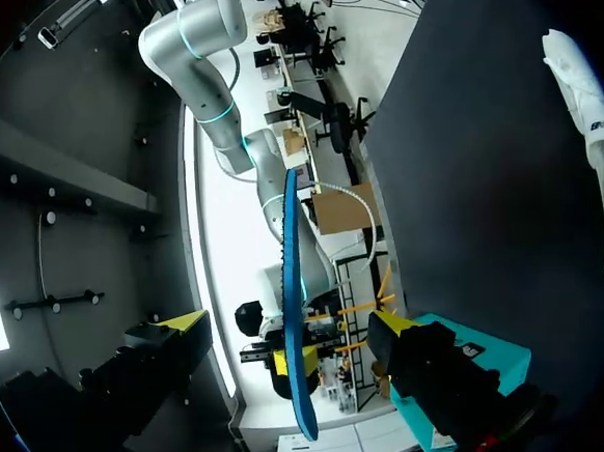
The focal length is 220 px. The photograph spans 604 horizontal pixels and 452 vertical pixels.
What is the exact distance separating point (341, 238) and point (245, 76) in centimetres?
362.5

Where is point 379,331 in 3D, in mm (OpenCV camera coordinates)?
(36, 47, 87)

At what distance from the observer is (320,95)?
3.454 meters

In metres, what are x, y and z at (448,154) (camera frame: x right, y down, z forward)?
(0.323, -0.156, 0.384)

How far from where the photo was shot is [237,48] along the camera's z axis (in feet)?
12.099

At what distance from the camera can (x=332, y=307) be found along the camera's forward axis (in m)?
2.512

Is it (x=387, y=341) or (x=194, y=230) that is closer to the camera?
(x=387, y=341)

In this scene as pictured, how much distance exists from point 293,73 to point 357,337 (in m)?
4.725

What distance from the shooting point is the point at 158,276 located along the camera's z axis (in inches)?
105.80

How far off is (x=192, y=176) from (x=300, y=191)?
1637 millimetres

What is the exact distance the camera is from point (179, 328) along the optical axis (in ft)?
0.229

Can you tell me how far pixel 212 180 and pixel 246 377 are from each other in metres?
3.277

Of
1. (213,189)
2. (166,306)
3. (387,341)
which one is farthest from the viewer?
(213,189)

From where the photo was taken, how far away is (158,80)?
2958mm

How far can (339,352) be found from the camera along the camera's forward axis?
2.508m

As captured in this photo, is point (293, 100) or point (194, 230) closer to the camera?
point (293, 100)

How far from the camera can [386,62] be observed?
148.8cm
